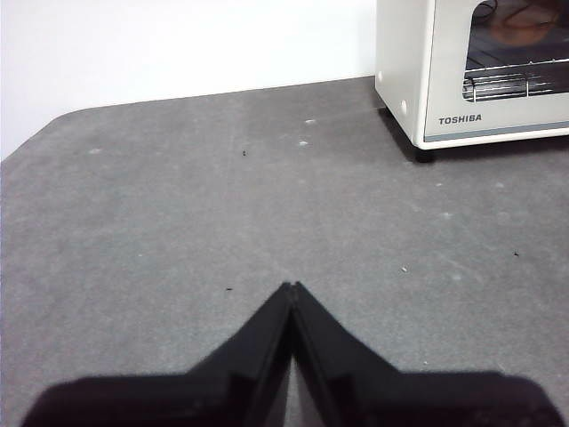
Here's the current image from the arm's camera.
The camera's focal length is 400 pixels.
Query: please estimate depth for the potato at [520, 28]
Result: I'd estimate 0.348 metres.
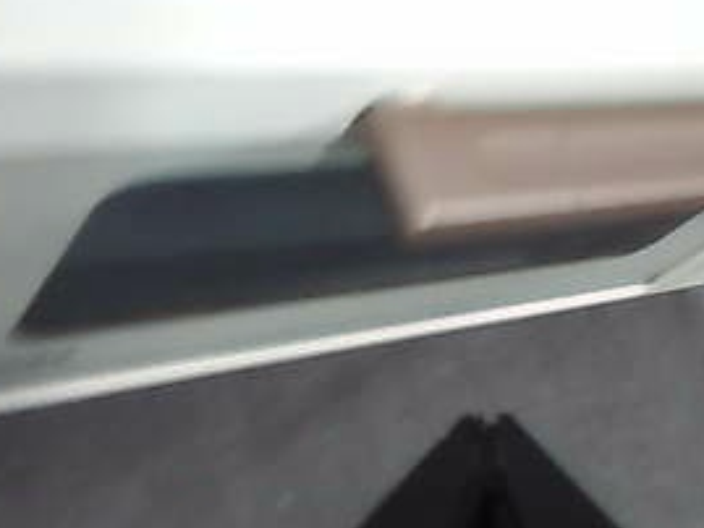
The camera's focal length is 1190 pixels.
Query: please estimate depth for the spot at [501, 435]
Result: I'd estimate 0.123 metres.
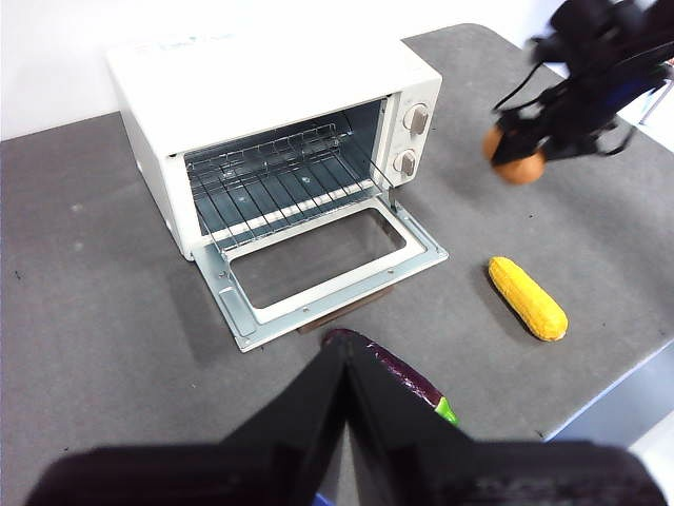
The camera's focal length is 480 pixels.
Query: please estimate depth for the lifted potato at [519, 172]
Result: I'd estimate 0.614 metres.
